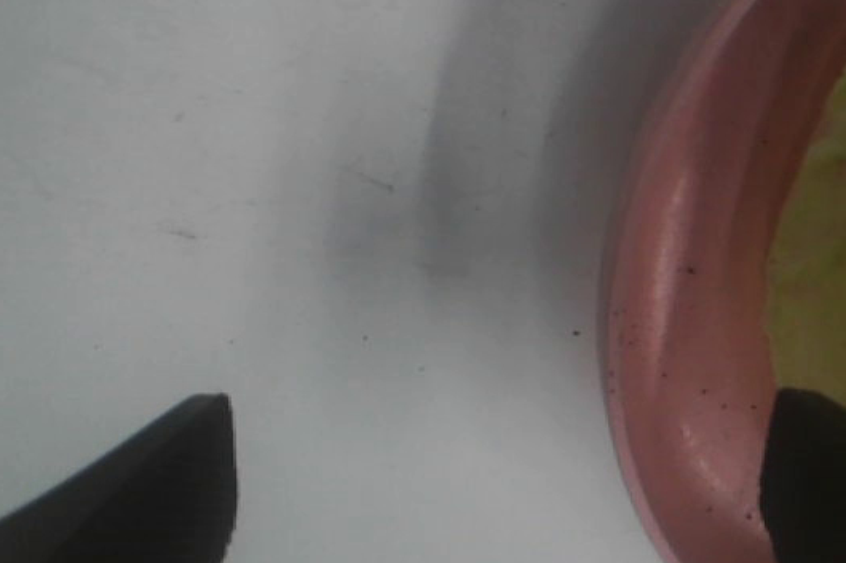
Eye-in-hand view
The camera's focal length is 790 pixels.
Operator: Does the right side of the frame lie nearer to the round pink plate seen at <676, 308> than the left side does?
A: yes
B: no
Robot: A
Operator: A puck slides from the round pink plate seen at <676, 308> horizontally toward the right border of the image. Will it go over the image's central vertical line?
A: no
B: yes
Robot: A
